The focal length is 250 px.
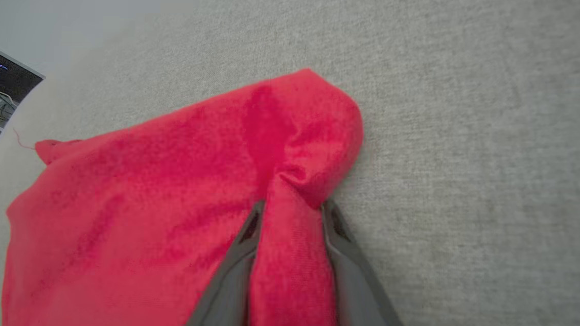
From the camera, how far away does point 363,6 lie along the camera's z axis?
0.140 metres

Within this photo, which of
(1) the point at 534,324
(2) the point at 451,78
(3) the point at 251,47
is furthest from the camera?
(3) the point at 251,47

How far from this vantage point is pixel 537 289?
0.071m

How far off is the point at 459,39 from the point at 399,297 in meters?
0.115

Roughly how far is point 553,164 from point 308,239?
3.44 inches

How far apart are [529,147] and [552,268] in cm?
4.0

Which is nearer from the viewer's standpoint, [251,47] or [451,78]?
[451,78]

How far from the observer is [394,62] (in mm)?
121

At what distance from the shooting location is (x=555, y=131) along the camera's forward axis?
8.4cm

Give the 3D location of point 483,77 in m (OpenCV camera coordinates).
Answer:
(0.081, -0.036, 0.102)

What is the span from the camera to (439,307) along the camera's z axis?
0.258 feet

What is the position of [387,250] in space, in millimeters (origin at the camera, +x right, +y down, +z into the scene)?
(36, 32, 91)

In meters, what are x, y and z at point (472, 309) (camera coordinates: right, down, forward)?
(0.057, 0.046, 0.075)

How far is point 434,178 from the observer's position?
0.308 ft

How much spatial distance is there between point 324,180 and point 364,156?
0.099 ft

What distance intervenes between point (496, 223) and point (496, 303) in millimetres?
25

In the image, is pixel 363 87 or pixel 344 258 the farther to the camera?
pixel 363 87

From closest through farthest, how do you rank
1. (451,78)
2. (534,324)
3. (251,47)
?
(534,324) → (451,78) → (251,47)

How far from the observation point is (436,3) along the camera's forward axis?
0.124 meters

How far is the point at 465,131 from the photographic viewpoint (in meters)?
0.096

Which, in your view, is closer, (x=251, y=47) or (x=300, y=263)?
(x=300, y=263)

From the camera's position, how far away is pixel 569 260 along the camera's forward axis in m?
0.070

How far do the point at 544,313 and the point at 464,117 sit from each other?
69 mm
